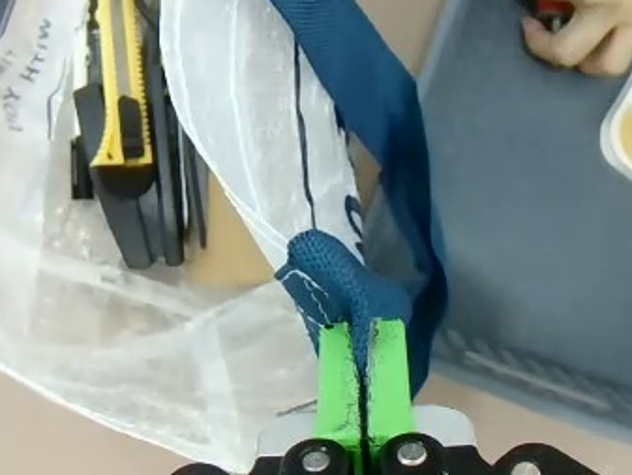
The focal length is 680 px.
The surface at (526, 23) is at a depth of 39.4 cm.
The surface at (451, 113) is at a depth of 40.6 cm.
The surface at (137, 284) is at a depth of 41.6 cm.
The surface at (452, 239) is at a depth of 40.6 cm.
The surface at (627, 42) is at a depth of 35.8 cm.
